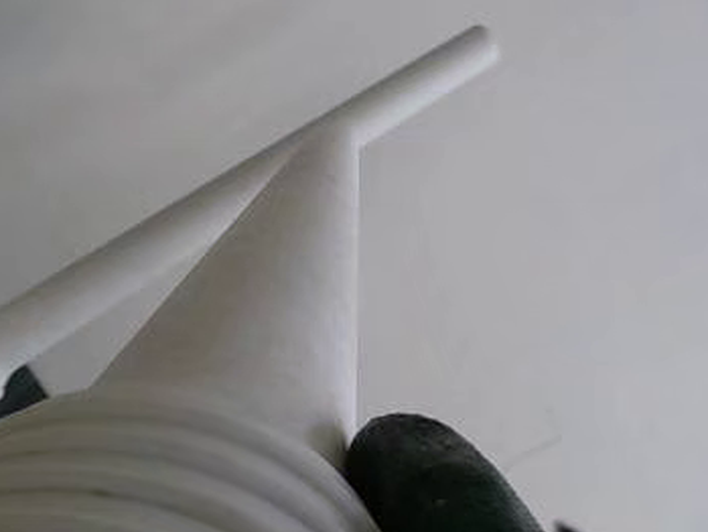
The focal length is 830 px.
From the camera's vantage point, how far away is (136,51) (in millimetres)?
640

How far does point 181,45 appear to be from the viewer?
25.43 inches

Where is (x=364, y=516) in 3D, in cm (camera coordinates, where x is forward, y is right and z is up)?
(7.7, 0.1, -2.4)

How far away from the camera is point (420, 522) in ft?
0.25

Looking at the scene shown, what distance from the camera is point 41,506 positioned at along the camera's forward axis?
0.07m

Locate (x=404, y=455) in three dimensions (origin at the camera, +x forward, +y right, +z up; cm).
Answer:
(8.4, 0.5, -2.0)

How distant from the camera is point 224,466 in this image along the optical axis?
7.7 cm

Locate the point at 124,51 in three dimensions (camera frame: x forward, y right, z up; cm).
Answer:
(63.8, -17.8, 16.4)

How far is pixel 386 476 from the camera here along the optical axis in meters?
0.08

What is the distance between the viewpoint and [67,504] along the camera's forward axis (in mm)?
71

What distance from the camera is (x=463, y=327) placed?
0.73 metres

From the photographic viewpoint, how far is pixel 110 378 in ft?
0.32

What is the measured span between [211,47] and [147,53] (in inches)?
1.98
